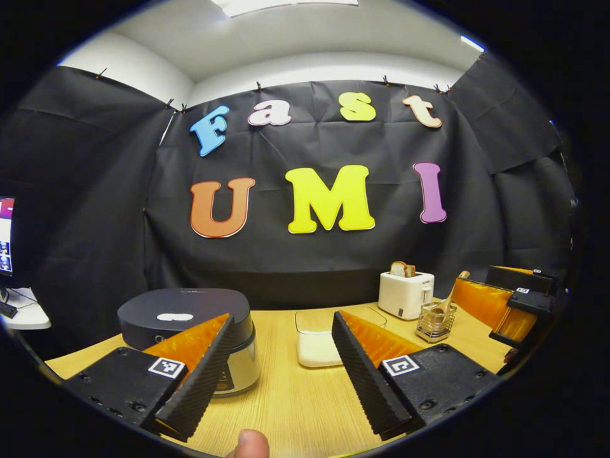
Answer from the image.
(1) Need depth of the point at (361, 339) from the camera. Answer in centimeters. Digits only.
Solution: 10.0
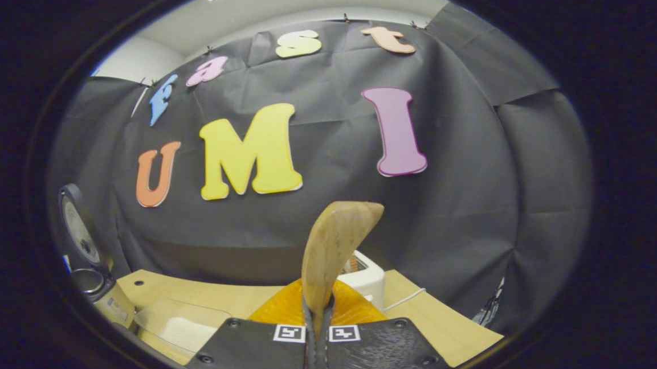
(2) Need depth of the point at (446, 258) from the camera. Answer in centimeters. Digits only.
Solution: 47.9
